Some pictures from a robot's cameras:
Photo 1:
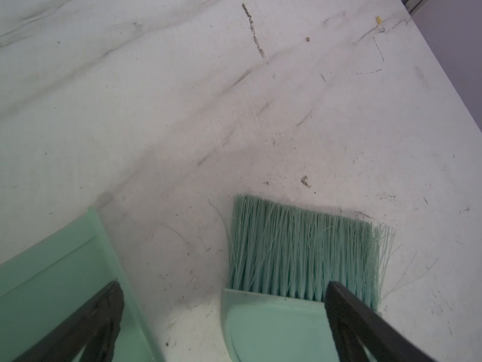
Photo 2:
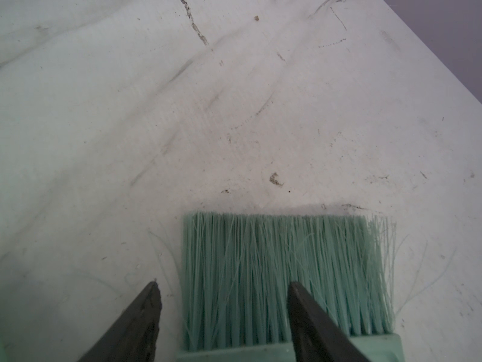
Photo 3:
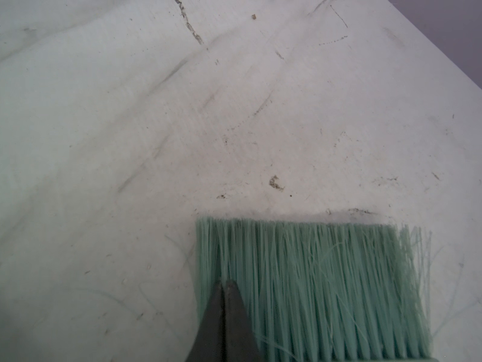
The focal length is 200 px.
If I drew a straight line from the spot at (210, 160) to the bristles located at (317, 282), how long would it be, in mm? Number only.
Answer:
89
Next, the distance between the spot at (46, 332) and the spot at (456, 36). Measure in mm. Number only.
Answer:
499
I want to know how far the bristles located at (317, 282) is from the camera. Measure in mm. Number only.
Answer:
111
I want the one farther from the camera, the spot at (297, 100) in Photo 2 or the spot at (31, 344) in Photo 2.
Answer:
spot at (297, 100) in Photo 2
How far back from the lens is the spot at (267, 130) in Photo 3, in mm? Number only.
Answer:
152
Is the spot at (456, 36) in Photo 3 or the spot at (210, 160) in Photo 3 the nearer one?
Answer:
spot at (210, 160) in Photo 3
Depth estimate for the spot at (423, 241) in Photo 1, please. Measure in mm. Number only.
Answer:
206
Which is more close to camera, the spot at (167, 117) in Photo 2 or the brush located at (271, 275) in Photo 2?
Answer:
brush located at (271, 275) in Photo 2
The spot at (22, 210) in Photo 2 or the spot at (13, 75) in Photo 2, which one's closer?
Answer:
spot at (22, 210) in Photo 2
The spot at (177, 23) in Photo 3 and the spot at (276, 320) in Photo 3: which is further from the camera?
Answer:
spot at (177, 23) in Photo 3
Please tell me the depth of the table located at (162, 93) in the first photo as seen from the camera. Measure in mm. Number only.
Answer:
169
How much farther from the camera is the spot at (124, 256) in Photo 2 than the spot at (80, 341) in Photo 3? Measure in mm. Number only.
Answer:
22
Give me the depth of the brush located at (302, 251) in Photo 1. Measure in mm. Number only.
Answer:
163
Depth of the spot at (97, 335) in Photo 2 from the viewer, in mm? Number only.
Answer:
92
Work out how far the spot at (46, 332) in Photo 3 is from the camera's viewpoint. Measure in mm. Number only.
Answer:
83
